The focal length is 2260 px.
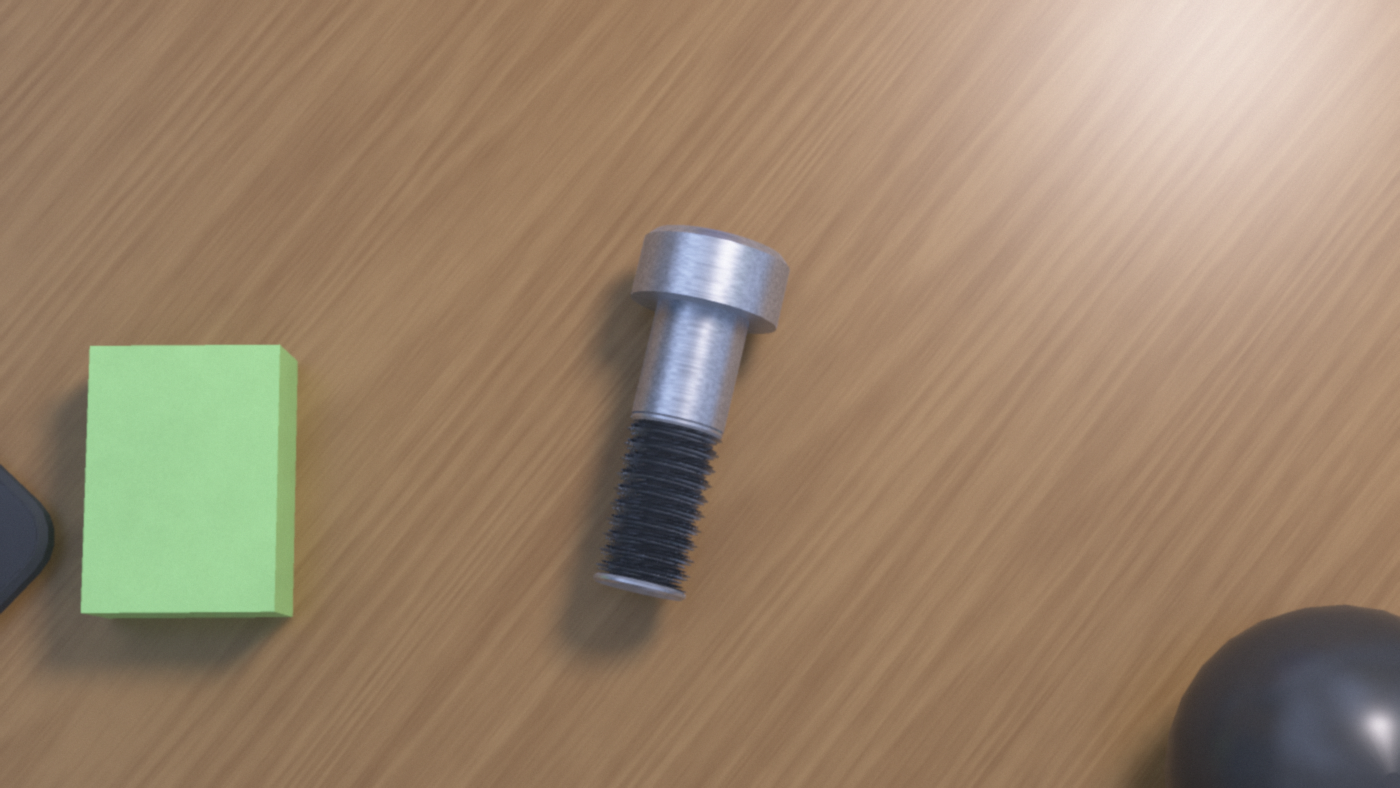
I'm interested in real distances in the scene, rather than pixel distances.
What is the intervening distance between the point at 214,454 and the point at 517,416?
0.064 m

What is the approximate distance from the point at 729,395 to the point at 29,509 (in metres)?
0.147

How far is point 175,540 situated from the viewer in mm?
455

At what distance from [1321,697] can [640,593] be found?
0.138m

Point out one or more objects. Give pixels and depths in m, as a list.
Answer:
- bolt (684,393): 0.455 m

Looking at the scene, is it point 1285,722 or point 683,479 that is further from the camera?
point 683,479

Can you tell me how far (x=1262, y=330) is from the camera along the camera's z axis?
48.3 centimetres

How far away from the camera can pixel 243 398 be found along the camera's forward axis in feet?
1.506

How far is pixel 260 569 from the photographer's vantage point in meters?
0.454

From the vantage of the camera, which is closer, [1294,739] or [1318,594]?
[1294,739]

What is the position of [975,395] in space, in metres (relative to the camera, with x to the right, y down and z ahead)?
(0.059, 0.000, 0.480)

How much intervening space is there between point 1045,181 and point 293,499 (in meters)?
0.174

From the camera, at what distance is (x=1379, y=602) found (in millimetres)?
474

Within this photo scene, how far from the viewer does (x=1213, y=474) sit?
1.568 feet

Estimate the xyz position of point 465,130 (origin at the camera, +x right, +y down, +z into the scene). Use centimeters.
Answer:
(-5.1, -5.7, 48.9)

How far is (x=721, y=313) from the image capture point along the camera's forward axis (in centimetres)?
45.8

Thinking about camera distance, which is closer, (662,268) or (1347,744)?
(1347,744)

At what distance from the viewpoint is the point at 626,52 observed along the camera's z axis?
1.613 feet
